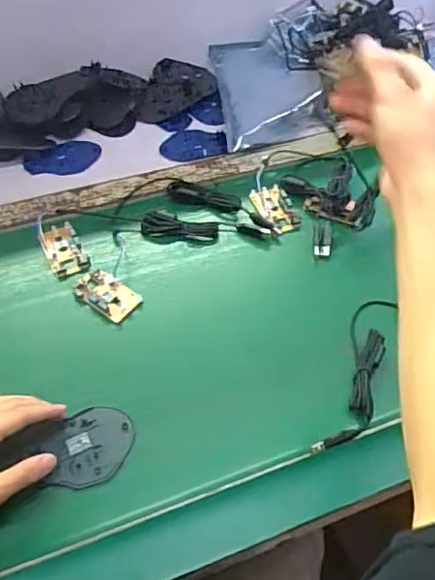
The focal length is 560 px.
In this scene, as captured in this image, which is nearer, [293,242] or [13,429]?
[13,429]

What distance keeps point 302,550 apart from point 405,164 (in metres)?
0.458

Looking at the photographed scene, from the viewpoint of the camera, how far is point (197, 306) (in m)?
0.679

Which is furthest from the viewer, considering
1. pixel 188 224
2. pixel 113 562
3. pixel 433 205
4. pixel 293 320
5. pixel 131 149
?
pixel 131 149

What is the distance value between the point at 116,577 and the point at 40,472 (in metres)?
0.115

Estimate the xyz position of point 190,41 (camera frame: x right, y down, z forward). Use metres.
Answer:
(-0.046, -0.429, 0.945)

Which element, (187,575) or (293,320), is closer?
(187,575)

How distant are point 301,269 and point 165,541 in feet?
1.179

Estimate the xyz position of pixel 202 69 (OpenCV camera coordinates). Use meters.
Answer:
(-0.027, -0.392, 0.974)

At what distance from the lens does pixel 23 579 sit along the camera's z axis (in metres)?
0.476

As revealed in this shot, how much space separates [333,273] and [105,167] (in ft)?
1.255

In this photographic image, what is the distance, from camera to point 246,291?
0.692m

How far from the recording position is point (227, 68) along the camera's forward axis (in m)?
0.968

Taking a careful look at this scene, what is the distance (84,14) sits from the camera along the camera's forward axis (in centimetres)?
87.2

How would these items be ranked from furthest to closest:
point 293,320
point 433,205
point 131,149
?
1. point 131,149
2. point 293,320
3. point 433,205

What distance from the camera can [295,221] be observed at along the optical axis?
0.752 m

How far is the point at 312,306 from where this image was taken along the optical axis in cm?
67.5

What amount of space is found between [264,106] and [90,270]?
0.418 m

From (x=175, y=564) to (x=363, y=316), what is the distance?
338 mm

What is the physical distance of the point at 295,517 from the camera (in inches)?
20.01

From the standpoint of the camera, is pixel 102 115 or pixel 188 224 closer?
pixel 188 224

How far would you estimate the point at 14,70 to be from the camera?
2.962ft

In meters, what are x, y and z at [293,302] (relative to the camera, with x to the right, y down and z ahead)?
(0.093, 0.015, 0.680)
